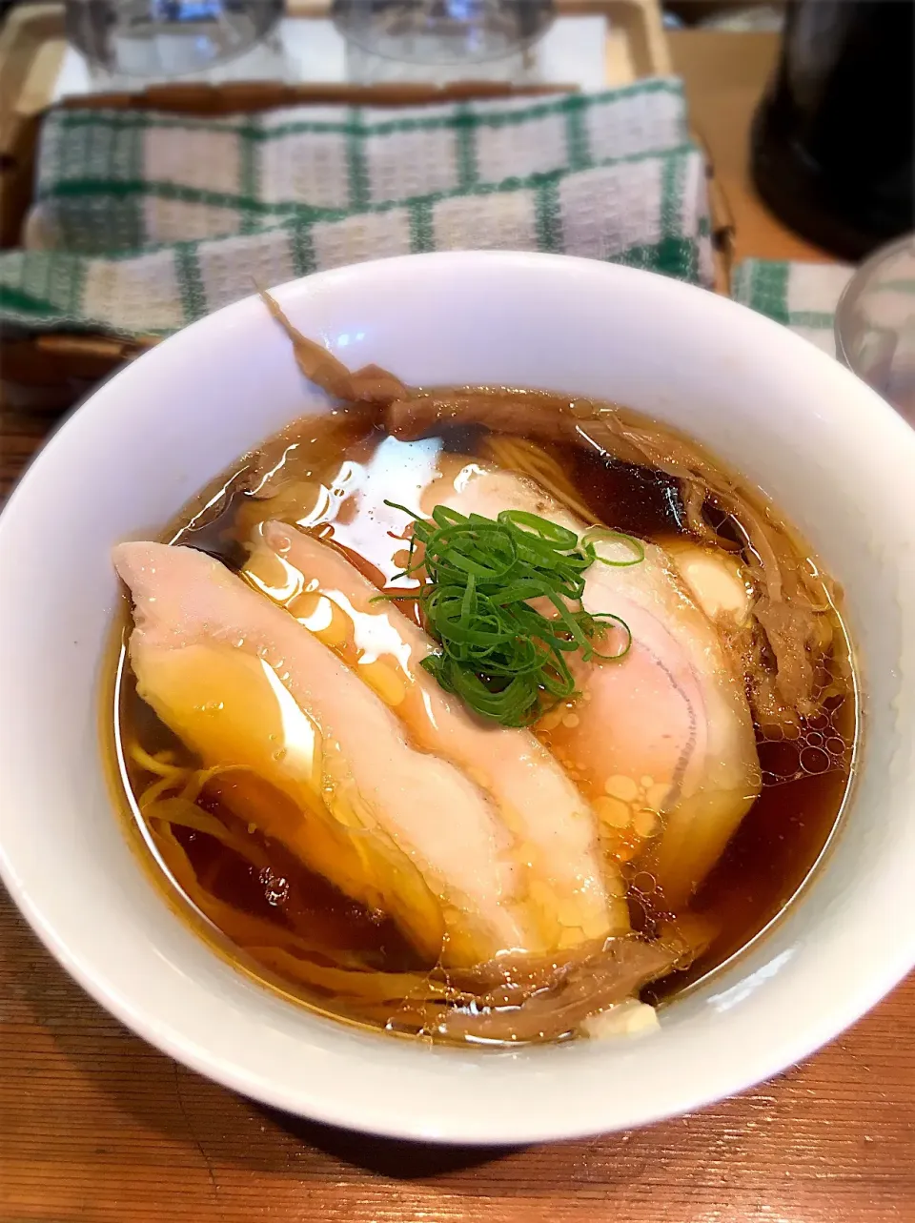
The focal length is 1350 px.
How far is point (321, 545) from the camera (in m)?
0.29
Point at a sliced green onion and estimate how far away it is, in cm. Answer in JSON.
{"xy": [503, 609], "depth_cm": 26.4}
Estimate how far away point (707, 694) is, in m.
0.27
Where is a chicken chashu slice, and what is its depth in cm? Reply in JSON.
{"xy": [642, 697], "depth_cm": 27.3}
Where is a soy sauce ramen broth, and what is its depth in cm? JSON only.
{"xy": [323, 911], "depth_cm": 26.0}
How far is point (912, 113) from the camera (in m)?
0.35
